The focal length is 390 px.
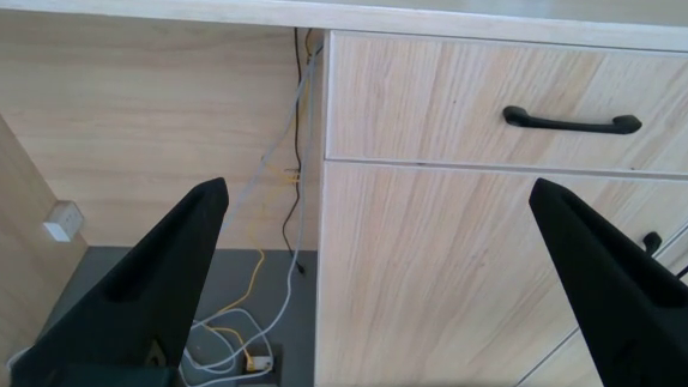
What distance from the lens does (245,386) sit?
1019 mm

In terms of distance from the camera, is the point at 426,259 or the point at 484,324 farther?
the point at 484,324

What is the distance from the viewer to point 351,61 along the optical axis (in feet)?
1.03

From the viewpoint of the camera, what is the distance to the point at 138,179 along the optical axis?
3.555 ft

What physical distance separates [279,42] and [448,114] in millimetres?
565

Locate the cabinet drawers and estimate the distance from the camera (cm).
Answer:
(472, 116), 35.0 cm

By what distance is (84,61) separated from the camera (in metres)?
0.86

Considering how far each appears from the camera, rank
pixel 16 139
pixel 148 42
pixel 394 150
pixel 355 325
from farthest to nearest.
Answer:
1. pixel 16 139
2. pixel 148 42
3. pixel 355 325
4. pixel 394 150

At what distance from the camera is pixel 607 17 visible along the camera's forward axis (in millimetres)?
299

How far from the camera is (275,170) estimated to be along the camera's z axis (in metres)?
1.05

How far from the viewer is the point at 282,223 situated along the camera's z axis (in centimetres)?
119.2

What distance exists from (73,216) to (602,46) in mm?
1262

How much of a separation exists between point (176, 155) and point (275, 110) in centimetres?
29.1

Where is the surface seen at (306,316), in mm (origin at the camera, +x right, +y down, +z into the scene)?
(-102, 353, 1139)

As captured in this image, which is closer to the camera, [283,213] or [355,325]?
[355,325]

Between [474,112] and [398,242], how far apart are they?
0.19 m

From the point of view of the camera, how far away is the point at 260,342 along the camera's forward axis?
3.568ft

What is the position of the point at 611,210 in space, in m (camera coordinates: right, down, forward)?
(0.297, 0.019, 0.440)
